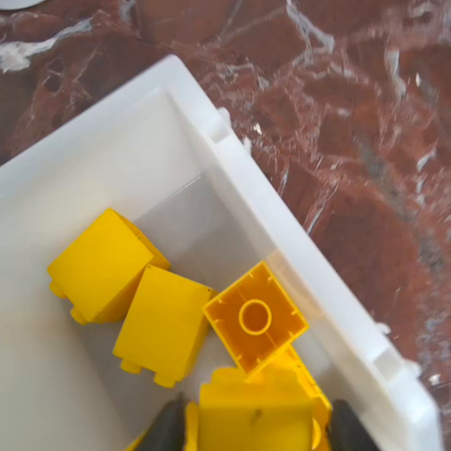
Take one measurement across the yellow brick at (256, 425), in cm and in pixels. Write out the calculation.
Real size ~ 2.9 cm
Edges: (200, 424), (311, 427)
Size in pixels = sqrt((311 - 200)**2 + (427 - 424)**2) = 111 px
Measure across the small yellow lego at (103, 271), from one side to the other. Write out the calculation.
Real size ~ 3.6 cm
Edges: (73, 241), (131, 299)
Size in pixels = sqrt((131 - 73)**2 + (299 - 241)**2) = 82 px
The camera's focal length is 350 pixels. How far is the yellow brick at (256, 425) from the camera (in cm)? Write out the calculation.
Depth = focal length * real size / size in pixels = 350 * 2.9 / 111 = 9.1 cm
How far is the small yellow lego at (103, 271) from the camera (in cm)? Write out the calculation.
Depth = focal length * real size / size in pixels = 350 * 3.6 / 82 = 15.4 cm
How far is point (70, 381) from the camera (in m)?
0.151
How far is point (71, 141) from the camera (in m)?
0.119
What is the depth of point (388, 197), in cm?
19.6
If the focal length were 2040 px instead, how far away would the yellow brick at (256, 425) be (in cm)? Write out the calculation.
Depth = focal length * real size / size in pixels = 2040 * 2.9 / 111 = 53.3 cm
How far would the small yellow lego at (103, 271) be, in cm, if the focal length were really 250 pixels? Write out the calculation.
Depth = focal length * real size / size in pixels = 250 * 3.6 / 82 = 11.0 cm
